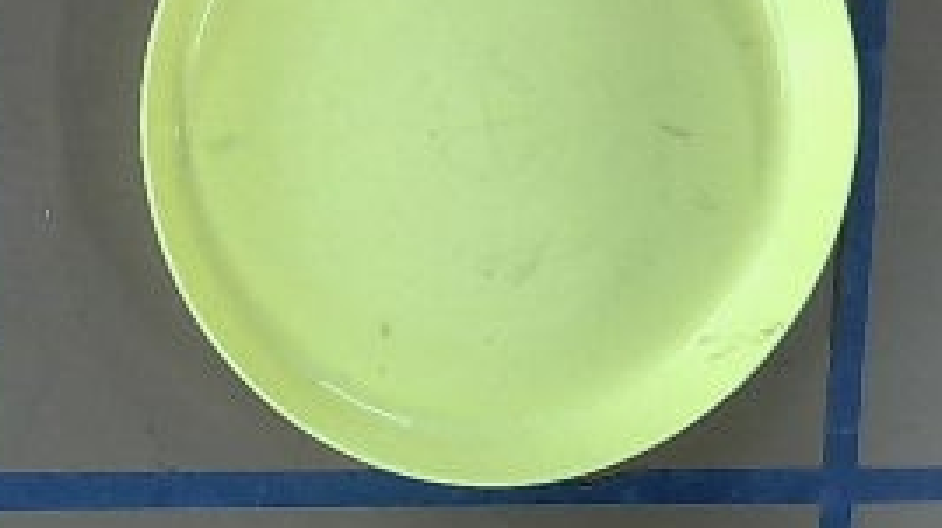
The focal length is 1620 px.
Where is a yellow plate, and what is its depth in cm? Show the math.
Position in the image: (502, 68)
Endpoints: (141, 113), (852, 113)
Apparent span = 852 - 141 = 711 px
Physical span: about 18.6 cm
Depth = focal length * physical span / apparent span = 1620 * 18.6 / 711 = 42.4 cm
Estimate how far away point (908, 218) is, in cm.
44.3
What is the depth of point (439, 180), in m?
0.422
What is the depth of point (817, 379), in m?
0.446
